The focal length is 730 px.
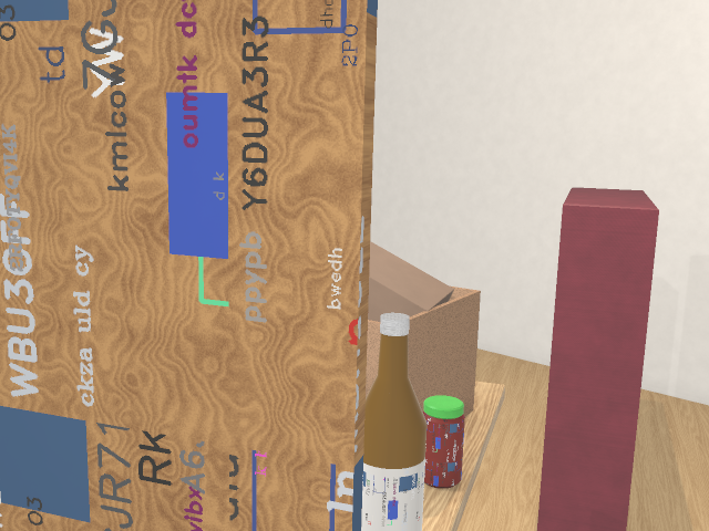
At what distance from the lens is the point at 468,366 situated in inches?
49.98

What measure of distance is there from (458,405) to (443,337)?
6.89 inches

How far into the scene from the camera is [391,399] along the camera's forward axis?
749 millimetres

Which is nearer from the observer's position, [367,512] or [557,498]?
[367,512]

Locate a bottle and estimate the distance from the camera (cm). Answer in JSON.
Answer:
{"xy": [393, 438], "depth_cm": 74.2}

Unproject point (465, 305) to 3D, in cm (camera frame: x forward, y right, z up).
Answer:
(122.9, 18.7, -6.8)

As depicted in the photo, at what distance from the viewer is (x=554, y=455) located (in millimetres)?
2110

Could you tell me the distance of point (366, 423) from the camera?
755 mm

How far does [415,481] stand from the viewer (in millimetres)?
762

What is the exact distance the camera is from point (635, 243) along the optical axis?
6.388 ft

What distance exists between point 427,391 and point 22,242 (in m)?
0.760

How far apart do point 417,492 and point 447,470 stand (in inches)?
10.18

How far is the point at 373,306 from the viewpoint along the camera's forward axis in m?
1.153

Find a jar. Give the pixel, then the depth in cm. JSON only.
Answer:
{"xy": [443, 440], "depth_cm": 100.5}

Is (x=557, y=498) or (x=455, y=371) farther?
(x=557, y=498)

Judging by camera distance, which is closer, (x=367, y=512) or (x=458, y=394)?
(x=367, y=512)

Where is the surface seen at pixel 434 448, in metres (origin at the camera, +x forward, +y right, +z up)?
(1.010, 0.111, -0.252)

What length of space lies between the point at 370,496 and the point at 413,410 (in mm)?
100

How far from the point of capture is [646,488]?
263.8 cm
